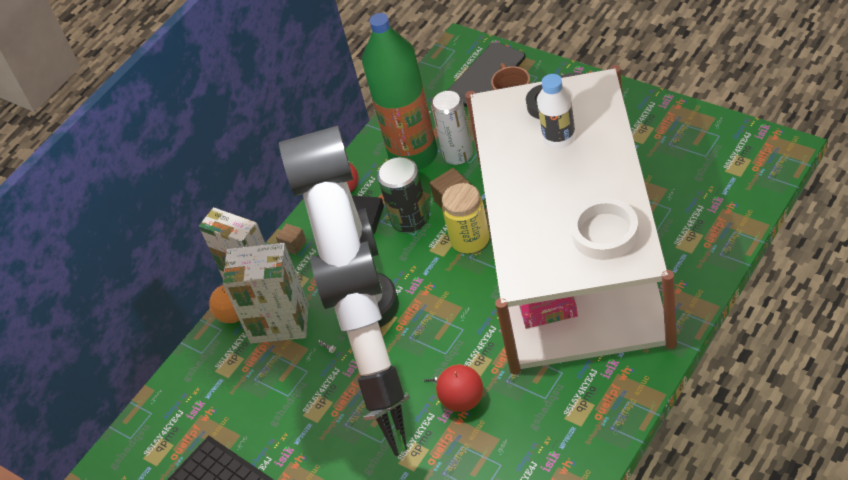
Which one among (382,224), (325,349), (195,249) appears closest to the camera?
(325,349)

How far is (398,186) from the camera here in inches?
84.98

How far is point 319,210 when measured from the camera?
1773 millimetres

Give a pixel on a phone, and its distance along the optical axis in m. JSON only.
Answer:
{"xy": [486, 69], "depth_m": 2.458}

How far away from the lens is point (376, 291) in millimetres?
1813

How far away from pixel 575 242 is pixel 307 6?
98.4cm

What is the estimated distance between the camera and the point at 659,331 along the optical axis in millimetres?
2026

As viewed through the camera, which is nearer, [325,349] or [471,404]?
[471,404]

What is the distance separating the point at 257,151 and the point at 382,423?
1.018 meters

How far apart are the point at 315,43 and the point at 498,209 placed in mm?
872

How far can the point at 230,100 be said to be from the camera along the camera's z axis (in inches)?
101.44

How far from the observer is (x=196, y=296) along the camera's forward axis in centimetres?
269.9

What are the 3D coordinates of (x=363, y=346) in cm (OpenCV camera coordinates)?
(-8.2, 14.4, 181.6)

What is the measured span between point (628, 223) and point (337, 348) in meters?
0.502

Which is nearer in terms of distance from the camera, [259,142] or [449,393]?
[449,393]

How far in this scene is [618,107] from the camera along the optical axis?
2115 mm

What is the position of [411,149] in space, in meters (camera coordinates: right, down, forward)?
(-0.021, -0.154, 2.297)

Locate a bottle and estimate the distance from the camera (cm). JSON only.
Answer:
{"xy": [556, 113], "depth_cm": 202.2}

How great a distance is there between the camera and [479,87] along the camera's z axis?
2.431 m
